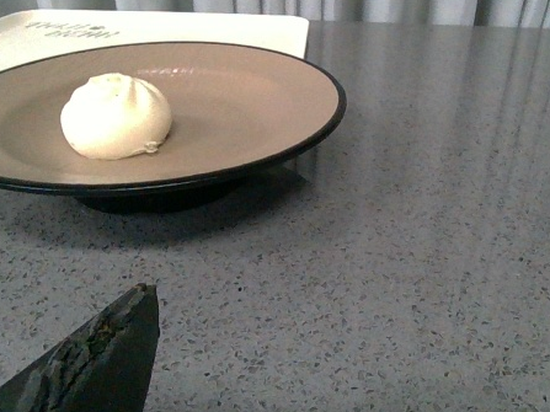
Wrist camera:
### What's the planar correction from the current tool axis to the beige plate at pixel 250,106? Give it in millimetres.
46 millimetres left; 46 millimetres down

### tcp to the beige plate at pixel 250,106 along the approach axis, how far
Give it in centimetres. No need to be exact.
24 centimetres

